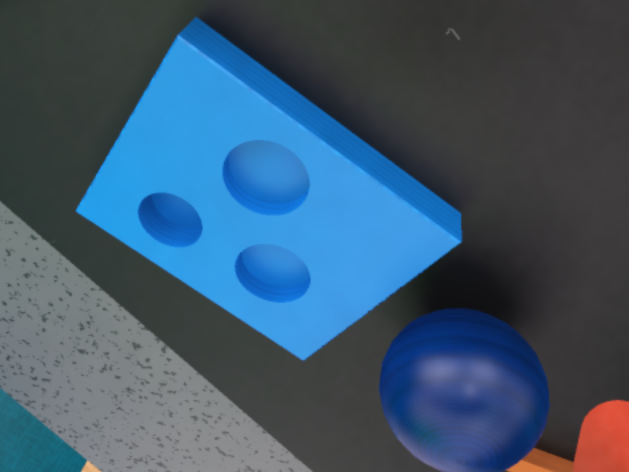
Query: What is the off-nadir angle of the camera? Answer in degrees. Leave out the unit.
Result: 40
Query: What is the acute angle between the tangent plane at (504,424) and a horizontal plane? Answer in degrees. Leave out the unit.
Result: 38
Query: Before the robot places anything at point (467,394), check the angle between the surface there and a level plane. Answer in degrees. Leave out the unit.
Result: 50
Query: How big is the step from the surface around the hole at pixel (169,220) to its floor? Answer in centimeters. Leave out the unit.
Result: 0.9
